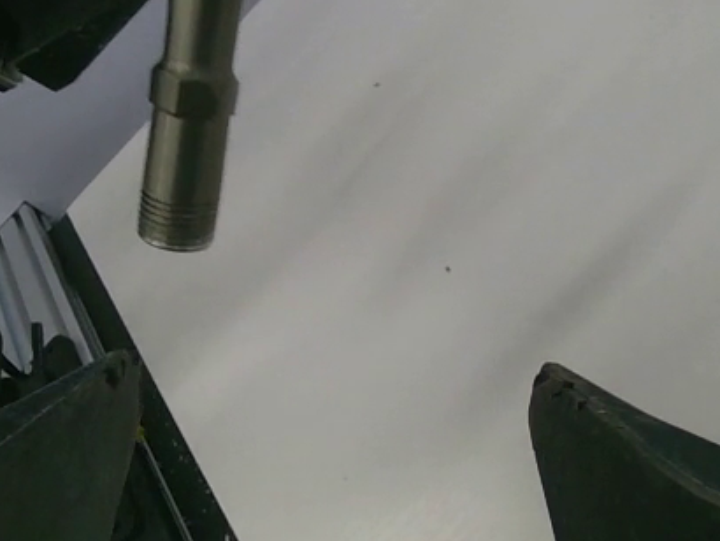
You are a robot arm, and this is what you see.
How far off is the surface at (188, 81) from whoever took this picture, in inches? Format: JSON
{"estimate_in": 6.0}
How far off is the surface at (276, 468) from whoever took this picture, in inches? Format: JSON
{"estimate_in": 15.1}
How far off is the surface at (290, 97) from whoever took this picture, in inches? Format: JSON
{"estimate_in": 21.2}
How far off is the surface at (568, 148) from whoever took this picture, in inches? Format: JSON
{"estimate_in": 15.2}
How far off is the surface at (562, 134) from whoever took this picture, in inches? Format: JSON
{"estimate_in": 15.4}
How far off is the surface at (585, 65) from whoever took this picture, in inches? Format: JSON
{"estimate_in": 16.0}
